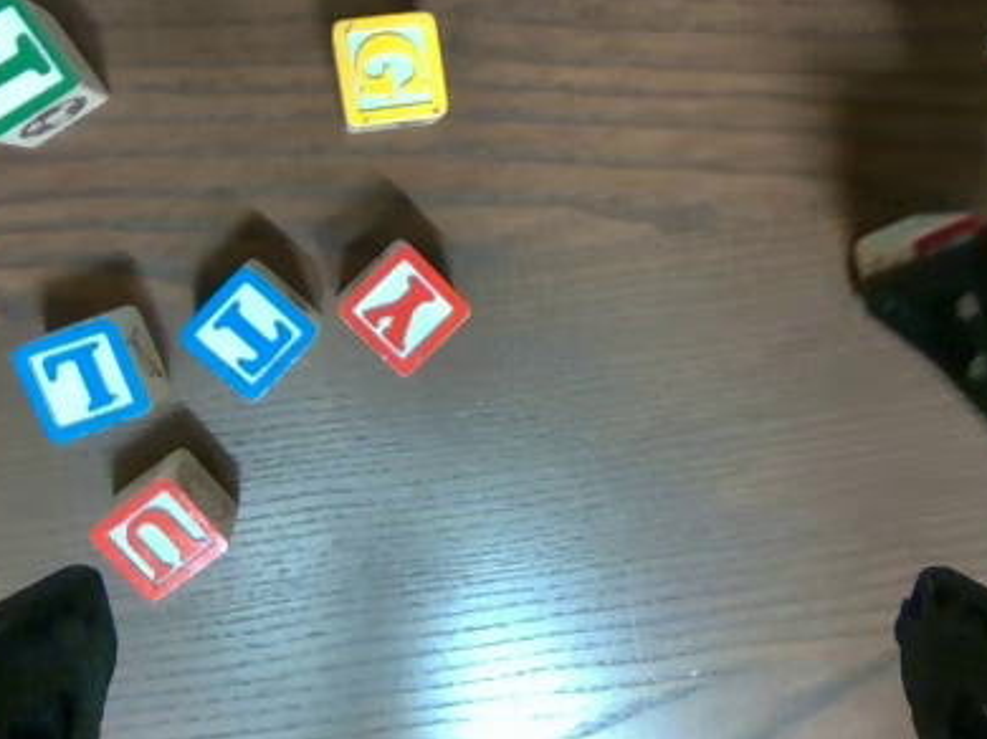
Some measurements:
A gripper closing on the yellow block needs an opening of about 0.03m.
